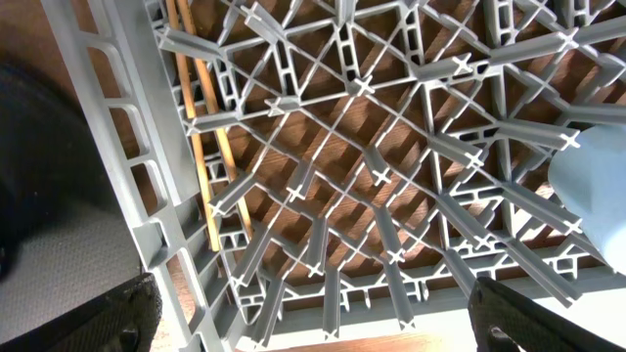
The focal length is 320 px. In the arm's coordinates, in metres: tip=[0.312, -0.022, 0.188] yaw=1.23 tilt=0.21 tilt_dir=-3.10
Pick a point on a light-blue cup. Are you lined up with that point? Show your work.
Light-blue cup: at (597, 186)
Going straight down, the gripper lands at: (329, 165)
Error right in the picture ≈ 0.168 m
Error up in the picture ≈ 0.005 m (measured parallel to the ground, though from here the point appears below the landing spot)
Picture right, in the arm's axes = (cos(yaw), sin(yaw)) = (cos(1.23), sin(1.23)) = (0.334, 0.942)
Picture up, in the arm's axes = (-sin(yaw), cos(yaw)) = (-0.942, 0.334)
Move = error right × picture right + error up × picture up = 0.168 × (0.334, 0.942) + 0.005 × (-0.942, 0.334) = (0.051, 0.160) m
New position = tip + move = (0.312, -0.022) + (0.051, 0.160) = (0.363, 0.138) m
Length of the move = √(0.051² + 0.160²) = 0.168 m
Lined up (within 0.02 m)? 0.168 ≥ 0.02, so no
